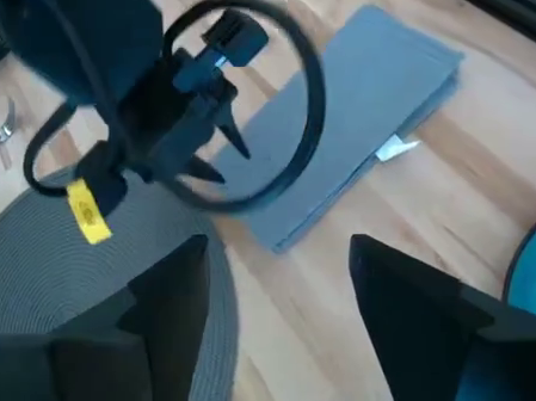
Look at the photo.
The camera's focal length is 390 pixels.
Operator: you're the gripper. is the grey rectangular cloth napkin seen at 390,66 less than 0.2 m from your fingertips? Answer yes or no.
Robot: No.
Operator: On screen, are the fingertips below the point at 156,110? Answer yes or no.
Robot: Yes.
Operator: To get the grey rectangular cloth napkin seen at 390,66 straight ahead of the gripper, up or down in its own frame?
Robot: Up.
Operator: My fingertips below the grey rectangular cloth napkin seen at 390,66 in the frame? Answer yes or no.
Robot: Yes.
